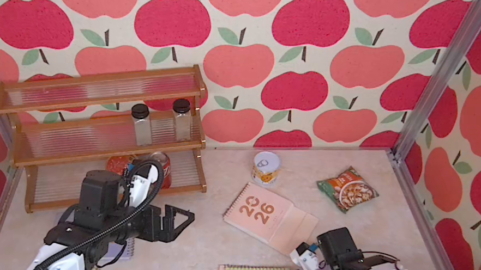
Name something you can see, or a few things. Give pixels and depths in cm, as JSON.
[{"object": "green orange snack packet", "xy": [348, 190], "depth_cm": 109.3}, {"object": "white yellow food can", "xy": [266, 164], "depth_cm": 111.3}]
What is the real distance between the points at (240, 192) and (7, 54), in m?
0.710
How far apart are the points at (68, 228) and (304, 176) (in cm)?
76.9
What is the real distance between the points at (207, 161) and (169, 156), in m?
0.179
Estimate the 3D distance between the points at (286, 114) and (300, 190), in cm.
23.2
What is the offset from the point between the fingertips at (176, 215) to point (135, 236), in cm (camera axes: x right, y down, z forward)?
-7.1, 3.1, -8.9
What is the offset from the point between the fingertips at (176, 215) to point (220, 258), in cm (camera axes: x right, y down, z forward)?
10.4, 11.9, 18.5
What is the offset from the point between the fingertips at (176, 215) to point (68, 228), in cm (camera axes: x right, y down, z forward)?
-16.0, 0.5, -19.6
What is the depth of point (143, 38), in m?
0.995
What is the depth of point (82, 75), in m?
1.063
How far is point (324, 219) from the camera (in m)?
1.084
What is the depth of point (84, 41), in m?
0.999
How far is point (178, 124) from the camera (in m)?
0.995
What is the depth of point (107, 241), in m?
0.643
